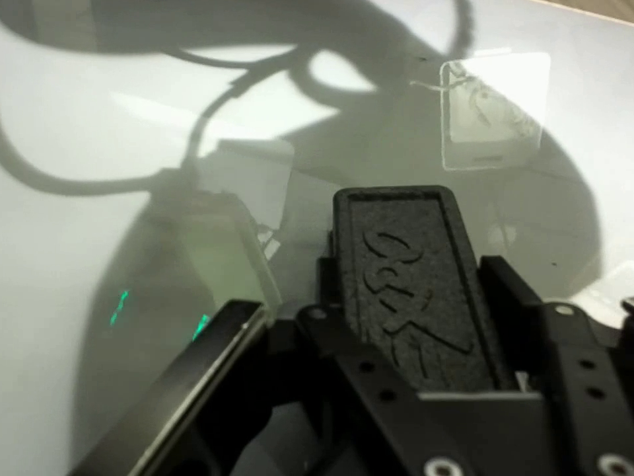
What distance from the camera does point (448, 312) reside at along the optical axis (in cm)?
14.8

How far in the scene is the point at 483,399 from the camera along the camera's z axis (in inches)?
3.71

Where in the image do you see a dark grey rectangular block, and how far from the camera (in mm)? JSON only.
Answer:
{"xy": [419, 298], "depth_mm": 151}

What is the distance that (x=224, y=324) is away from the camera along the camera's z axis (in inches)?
4.56

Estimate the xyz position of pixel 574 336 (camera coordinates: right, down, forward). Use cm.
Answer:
(6.0, 2.3, 11.1)

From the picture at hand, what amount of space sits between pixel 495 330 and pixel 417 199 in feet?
0.200

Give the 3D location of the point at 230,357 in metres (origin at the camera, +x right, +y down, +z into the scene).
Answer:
(-0.019, 0.026, 0.104)

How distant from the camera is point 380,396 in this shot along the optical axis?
0.086 metres

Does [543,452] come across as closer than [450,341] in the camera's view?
Yes

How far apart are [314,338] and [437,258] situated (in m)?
0.069

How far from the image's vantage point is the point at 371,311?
147 millimetres

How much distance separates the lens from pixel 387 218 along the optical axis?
6.94 inches

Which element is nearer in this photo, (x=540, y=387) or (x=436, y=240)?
(x=540, y=387)

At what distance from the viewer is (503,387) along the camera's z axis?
12.8 centimetres

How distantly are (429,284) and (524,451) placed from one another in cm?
7.7

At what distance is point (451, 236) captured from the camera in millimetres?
169

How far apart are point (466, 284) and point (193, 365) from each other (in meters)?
0.091
